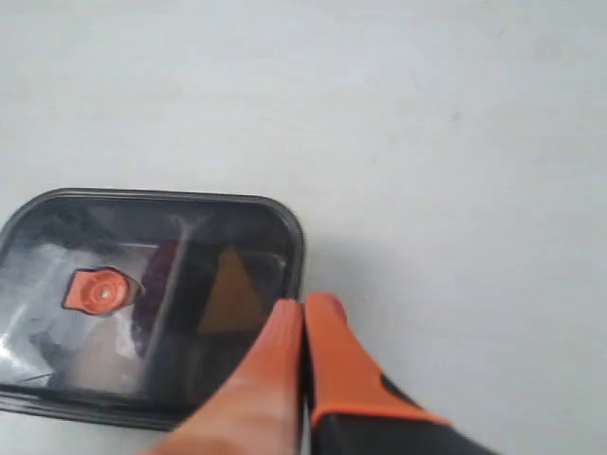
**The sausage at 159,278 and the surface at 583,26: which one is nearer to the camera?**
Looks like the sausage at 159,278.

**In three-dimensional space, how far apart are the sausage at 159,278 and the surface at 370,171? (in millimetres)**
About 196 millimetres apart.

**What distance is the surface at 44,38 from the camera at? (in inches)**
About 21.0 inches from the camera.

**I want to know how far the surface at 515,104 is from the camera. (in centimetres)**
It's roughly 42.5 centimetres from the lens.

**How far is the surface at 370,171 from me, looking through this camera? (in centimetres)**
About 41.0 centimetres.

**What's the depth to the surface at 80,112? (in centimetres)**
Roughly 47.5 centimetres.

